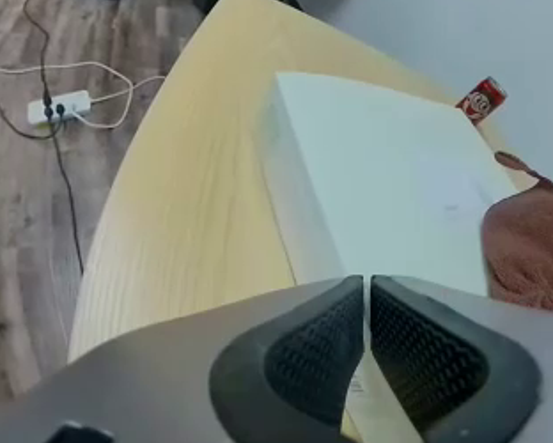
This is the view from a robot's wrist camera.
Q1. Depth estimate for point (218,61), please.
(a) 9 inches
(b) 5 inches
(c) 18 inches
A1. a

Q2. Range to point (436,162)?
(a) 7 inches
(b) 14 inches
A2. a

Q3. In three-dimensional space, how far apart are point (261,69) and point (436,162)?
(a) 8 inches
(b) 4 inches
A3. a

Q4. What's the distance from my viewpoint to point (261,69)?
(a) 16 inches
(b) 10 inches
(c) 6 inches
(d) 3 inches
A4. b

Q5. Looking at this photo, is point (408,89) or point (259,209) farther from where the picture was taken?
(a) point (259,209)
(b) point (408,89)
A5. b

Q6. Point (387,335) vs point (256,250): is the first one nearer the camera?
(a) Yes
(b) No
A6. a

